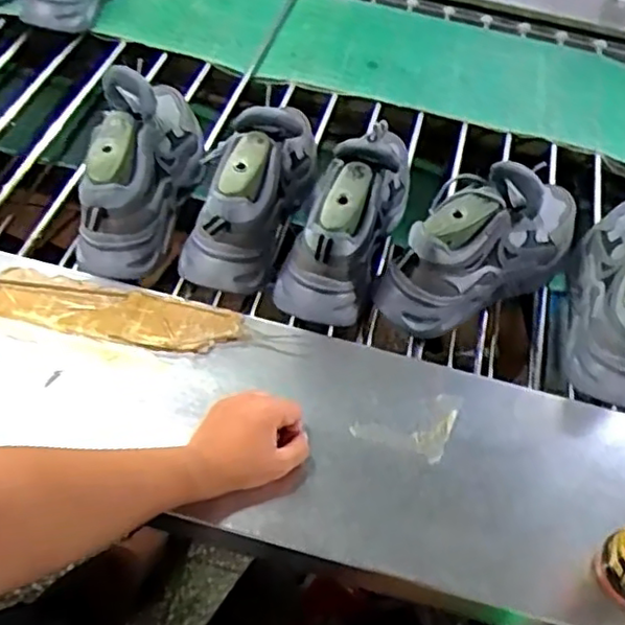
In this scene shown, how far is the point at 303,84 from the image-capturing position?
1.03 m

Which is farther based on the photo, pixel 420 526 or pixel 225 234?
pixel 225 234

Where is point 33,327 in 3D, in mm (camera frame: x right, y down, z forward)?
(-289, 16, 717)

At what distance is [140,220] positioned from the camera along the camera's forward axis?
76.9 cm

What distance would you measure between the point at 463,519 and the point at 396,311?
0.807ft

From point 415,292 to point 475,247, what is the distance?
80 mm

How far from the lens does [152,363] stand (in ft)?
2.32

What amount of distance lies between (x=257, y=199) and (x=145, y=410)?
0.25 m

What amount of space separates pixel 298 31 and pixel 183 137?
387 millimetres

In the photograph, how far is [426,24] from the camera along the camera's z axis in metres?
1.16

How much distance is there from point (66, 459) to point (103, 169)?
0.33 meters

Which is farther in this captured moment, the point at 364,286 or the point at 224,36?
the point at 224,36

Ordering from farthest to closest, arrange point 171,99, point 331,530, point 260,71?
point 260,71
point 171,99
point 331,530

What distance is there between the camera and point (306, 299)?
0.77 m

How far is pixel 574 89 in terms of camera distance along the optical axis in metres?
1.12

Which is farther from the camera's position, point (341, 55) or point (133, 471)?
point (341, 55)

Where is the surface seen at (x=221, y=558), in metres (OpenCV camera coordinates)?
(-0.165, 0.445, 1.252)

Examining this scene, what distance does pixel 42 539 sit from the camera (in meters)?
0.46

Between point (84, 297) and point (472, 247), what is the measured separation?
1.381 ft

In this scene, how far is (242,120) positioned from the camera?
2.513ft

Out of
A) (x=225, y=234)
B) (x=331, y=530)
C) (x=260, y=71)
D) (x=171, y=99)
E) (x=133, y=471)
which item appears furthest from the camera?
(x=260, y=71)

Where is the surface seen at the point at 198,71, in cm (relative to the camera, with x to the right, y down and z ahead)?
(-17.2, -36.3, 103.8)

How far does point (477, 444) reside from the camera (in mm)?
690
